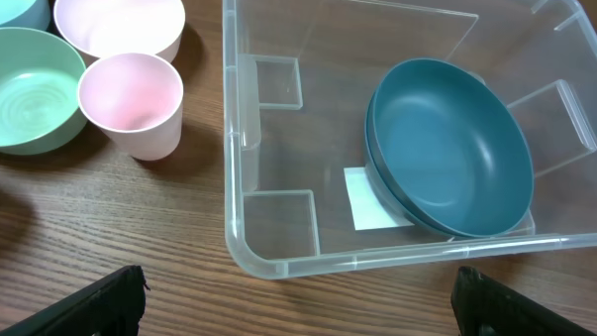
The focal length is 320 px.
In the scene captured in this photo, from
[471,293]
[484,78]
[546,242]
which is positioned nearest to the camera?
[471,293]

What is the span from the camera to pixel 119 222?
291 millimetres

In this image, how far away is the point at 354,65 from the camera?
0.418 m

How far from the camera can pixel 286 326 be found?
0.290 metres

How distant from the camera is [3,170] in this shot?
286 mm

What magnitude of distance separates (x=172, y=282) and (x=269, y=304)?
89 mm

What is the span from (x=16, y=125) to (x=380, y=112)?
0.367 m

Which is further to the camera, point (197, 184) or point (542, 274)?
point (542, 274)

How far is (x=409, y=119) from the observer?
0.388 m

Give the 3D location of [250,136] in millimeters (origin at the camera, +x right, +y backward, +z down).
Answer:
(-52, -352, -35)

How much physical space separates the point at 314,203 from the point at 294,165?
4.7 cm

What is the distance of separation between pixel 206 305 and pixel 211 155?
0.144m

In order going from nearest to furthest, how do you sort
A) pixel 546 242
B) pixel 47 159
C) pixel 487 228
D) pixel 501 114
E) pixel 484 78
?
1. pixel 546 242
2. pixel 47 159
3. pixel 487 228
4. pixel 501 114
5. pixel 484 78

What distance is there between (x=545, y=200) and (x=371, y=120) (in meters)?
0.246

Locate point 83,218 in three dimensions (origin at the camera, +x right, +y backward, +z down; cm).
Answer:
(-19.2, -28.6, 4.5)

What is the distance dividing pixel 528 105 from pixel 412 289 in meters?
0.271

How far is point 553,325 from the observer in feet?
0.198

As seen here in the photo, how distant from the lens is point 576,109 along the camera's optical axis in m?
0.339

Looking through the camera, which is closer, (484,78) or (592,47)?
(592,47)

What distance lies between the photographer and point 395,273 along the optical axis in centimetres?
33.0

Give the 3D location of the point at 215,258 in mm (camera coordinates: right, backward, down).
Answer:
(-77, -298, 83)

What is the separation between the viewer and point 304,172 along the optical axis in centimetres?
34.9

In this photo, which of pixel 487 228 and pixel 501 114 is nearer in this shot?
pixel 487 228
